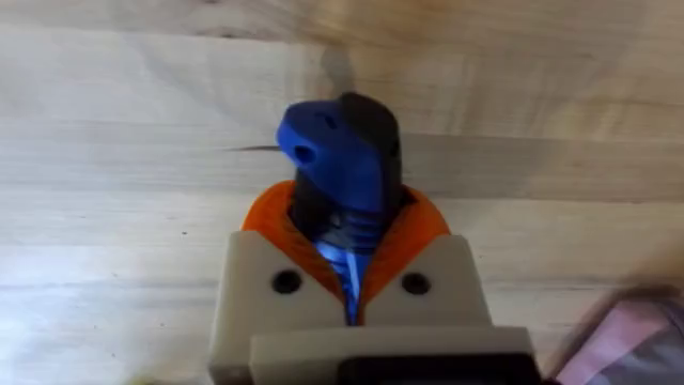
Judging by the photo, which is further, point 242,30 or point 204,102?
point 204,102

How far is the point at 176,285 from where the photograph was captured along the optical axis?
28.8 cm

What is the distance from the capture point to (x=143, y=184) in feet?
0.790

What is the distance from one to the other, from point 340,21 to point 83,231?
211 millimetres

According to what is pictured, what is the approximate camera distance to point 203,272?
11.16 inches

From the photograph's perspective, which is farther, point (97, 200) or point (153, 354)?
point (153, 354)

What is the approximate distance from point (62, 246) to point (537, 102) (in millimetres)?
317

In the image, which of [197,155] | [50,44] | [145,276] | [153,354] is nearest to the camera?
[50,44]

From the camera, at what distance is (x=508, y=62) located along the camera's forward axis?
21.5 centimetres

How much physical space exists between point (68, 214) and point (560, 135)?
1.030 ft

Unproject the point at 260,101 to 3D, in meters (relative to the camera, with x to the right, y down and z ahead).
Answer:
(-0.048, -0.048, 0.217)

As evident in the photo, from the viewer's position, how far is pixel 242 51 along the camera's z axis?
200mm

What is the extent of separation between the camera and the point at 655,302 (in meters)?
0.336

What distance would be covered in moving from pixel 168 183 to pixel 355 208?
136 millimetres

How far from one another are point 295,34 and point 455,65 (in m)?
0.087

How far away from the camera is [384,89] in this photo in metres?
0.218

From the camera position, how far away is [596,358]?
337mm

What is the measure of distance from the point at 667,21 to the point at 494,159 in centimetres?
11.2

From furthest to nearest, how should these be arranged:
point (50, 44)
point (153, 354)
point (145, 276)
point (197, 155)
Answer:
point (153, 354)
point (145, 276)
point (197, 155)
point (50, 44)

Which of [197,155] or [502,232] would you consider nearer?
[197,155]

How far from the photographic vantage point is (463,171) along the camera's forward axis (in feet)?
0.836

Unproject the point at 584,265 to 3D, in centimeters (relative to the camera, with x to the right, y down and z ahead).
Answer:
(19.0, 6.3, 31.3)

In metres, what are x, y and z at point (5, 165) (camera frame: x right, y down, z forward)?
(-0.198, -0.013, 0.227)
